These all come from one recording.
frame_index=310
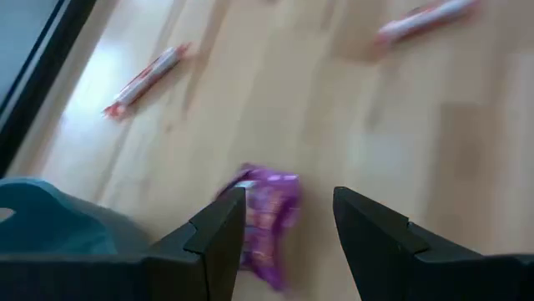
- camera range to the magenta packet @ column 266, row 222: 165 mm
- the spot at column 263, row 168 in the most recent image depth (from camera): 194 mm
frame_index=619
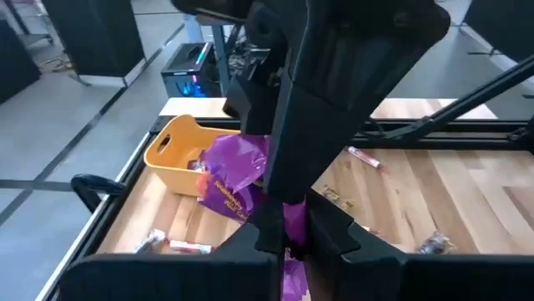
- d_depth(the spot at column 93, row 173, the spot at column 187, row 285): 1740 mm
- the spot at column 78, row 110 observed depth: 2394 mm
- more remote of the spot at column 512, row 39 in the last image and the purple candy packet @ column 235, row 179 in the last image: The spot at column 512, row 39 in the last image
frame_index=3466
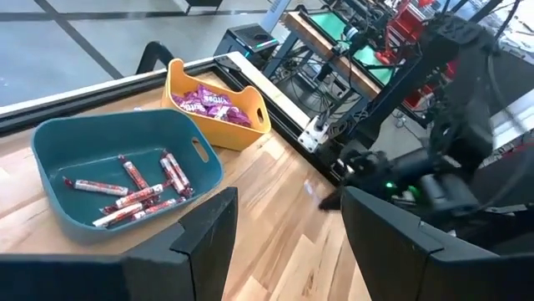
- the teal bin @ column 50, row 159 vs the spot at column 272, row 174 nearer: The teal bin @ column 50, row 159
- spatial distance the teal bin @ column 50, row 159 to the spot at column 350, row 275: 529 mm
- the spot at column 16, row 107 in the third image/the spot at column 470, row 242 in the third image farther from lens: The spot at column 470, row 242 in the third image
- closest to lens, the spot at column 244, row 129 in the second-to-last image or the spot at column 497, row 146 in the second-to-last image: The spot at column 244, row 129 in the second-to-last image
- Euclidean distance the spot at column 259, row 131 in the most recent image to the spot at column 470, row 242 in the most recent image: 536 mm
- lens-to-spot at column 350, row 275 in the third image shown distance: 529 mm
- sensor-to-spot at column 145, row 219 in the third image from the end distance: 199 mm
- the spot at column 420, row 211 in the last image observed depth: 369 mm
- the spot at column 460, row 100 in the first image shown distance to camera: 185 mm
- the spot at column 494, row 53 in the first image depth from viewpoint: 190 mm
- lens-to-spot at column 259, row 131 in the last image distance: 516 mm
